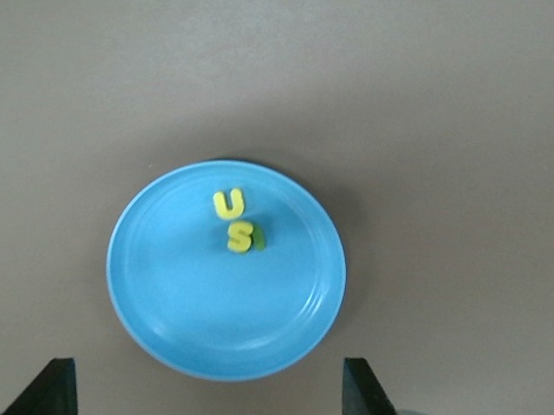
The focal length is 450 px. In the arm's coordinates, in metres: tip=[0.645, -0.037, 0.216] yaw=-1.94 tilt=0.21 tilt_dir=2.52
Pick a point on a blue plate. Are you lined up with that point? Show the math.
Blue plate: at (201, 308)
Where the gripper would land: (240, 196)
Gap right in the image ≈ -0.037 m
Gap up in the image ≈ -0.103 m
Image right, in the arm's axes = (cos(yaw), sin(yaw)) = (cos(-1.94), sin(-1.94)) = (-0.361, -0.933)
Image up, in the arm's axes = (-sin(yaw), cos(yaw)) = (0.933, -0.361)
Move = gap right * image right + gap up * image up = -0.037 * (-0.361, -0.933) + (-0.103) * (0.933, -0.361) = (-0.083, 0.072) m
Goal = tip + move = (0.645, -0.037) + (-0.083, 0.072) = (0.562, 0.035) m
Distance to move = sqrt((-0.083)^2 + 0.072^2) = 0.110 m
Lined up (within 0.02 m)? 0.110 >= 0.02, so no
